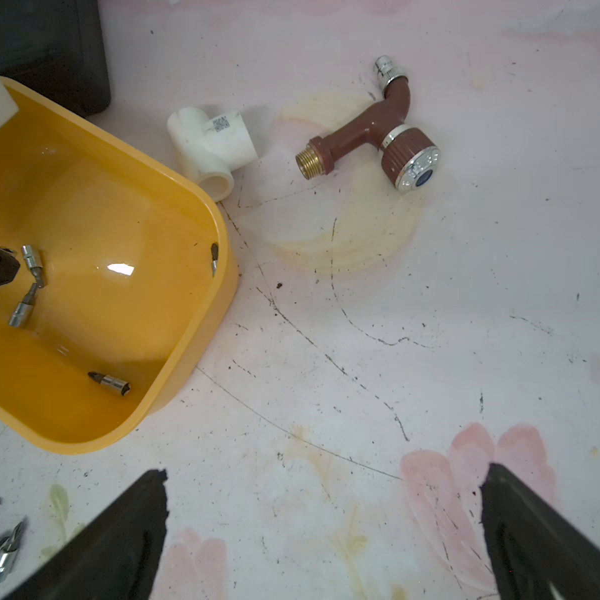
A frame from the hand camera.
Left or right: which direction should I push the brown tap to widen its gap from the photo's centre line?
right

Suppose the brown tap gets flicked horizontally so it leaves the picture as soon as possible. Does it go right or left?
right

